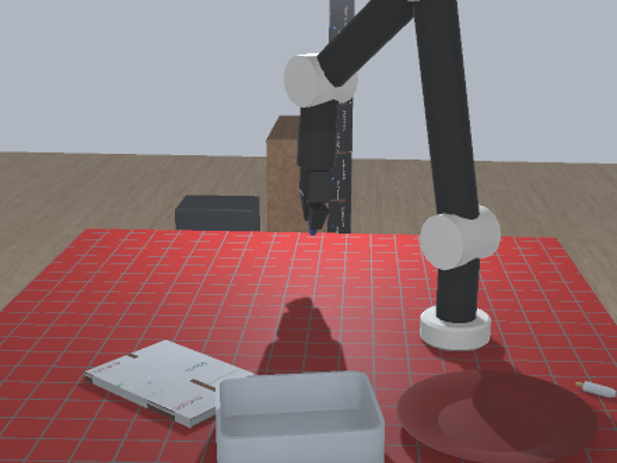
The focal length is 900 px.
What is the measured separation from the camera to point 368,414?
1.013 m

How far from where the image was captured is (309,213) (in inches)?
56.35

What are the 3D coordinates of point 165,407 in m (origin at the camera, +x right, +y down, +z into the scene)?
(-0.166, 0.206, 1.053)

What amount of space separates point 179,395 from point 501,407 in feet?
1.268

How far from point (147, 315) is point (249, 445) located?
498mm

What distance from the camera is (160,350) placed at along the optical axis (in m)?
1.211

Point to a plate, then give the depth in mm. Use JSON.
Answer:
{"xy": [497, 417], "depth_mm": 1040}

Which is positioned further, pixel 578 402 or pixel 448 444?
pixel 578 402

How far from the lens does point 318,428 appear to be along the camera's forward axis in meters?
1.020

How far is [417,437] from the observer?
97.0cm

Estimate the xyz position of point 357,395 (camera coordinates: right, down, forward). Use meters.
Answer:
(0.058, 0.194, 1.057)

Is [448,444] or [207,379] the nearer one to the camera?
[448,444]

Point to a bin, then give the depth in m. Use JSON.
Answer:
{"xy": [295, 414], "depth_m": 1.052}

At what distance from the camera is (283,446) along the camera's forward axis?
0.912 meters

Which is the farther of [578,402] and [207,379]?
[207,379]

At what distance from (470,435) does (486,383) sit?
123 mm

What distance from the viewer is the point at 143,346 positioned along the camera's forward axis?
4.110 feet

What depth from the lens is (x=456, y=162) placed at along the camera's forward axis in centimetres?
119.1

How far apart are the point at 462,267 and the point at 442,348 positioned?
0.117 metres

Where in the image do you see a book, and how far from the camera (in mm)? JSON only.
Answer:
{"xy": [167, 381], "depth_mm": 1121}
